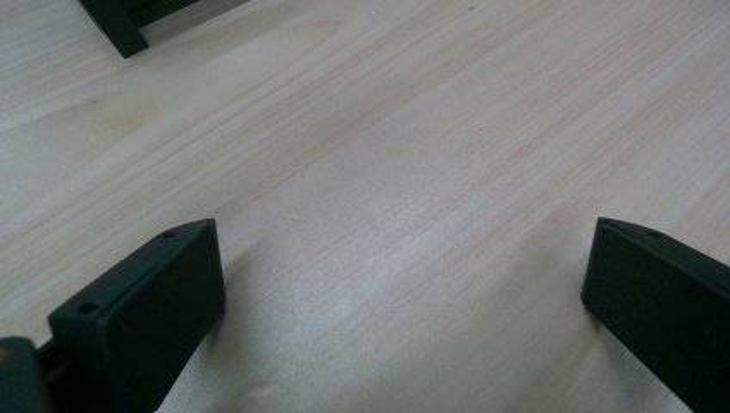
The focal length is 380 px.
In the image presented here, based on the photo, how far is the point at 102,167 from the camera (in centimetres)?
12.9

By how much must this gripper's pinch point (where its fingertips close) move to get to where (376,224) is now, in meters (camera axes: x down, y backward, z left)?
(-0.002, -0.007, 0.006)

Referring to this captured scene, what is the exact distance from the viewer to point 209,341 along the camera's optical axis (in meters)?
0.088

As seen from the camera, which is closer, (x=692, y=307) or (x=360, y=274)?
(x=692, y=307)

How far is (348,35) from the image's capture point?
162 millimetres

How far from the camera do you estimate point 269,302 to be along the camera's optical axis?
4.19 inches

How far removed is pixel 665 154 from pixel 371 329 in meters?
0.124

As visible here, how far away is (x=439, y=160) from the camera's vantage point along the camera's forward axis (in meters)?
0.132

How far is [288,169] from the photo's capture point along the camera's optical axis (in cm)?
12.9

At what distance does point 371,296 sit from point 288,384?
1.27 inches

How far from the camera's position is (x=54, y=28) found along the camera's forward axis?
0.537ft

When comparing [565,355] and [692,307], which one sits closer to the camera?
[692,307]

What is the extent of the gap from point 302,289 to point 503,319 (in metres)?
0.060

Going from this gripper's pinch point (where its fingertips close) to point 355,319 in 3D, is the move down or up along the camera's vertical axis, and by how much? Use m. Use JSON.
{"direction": "down", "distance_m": 0.025}

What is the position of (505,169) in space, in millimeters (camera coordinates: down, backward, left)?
(-13, -131, -49)

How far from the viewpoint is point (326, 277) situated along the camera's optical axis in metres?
0.112

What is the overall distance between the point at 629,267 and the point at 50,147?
17.9cm

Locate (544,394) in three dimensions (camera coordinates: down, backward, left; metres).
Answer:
(0.049, -0.097, -0.047)

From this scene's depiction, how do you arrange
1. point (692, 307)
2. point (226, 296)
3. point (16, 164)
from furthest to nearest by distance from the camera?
point (16, 164), point (226, 296), point (692, 307)

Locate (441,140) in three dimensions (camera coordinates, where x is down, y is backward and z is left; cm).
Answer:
(-2.4, -13.6, -2.8)

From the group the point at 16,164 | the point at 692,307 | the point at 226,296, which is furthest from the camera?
the point at 16,164

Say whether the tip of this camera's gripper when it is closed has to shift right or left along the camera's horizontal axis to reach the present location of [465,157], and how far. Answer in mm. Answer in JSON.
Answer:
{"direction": "right", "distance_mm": 26}

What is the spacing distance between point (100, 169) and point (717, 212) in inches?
8.27

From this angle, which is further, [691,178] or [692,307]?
[691,178]

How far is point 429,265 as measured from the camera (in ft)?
0.376

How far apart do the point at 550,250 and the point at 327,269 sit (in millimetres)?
69

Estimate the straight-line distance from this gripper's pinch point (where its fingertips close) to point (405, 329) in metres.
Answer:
0.028
